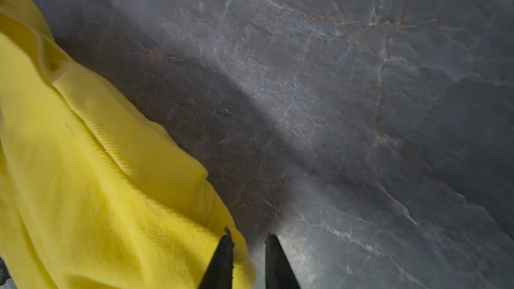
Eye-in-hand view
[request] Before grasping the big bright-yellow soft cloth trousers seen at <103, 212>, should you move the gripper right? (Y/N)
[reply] N.
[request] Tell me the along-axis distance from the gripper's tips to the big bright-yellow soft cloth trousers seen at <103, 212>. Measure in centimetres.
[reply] 3.3 cm.
